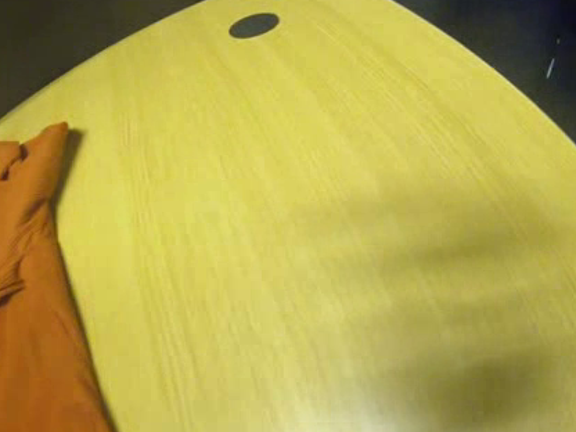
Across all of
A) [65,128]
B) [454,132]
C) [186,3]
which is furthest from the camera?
[186,3]

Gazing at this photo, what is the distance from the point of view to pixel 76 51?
1.749ft

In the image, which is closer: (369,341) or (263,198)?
(369,341)

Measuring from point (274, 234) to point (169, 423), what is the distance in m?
0.150

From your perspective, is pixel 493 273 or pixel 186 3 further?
pixel 186 3

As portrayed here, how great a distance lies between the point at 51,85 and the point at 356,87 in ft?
1.474

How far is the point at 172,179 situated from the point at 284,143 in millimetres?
94

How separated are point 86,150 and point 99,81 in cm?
14.6

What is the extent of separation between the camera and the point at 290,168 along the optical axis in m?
0.312

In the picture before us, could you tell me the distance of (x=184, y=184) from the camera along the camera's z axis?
33.9 centimetres

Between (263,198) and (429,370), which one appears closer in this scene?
(429,370)

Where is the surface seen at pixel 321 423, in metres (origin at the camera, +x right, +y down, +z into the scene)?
(0.021, 0.121, 0.208)

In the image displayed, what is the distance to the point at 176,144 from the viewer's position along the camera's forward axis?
0.371 meters

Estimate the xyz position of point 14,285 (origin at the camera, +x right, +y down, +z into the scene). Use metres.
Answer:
(-0.234, 0.056, 0.326)

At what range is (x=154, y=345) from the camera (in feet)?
0.877

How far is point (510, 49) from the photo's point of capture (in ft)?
2.150

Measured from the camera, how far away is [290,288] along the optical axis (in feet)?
0.852

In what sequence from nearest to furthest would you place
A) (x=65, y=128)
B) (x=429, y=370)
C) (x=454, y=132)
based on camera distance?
(x=429, y=370) → (x=454, y=132) → (x=65, y=128)

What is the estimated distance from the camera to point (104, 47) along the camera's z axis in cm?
55.1

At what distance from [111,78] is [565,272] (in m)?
0.506

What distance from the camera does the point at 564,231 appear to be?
224mm

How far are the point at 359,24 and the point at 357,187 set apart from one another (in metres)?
0.221

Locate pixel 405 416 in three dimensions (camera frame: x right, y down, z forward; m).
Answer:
(0.063, 0.110, 0.198)
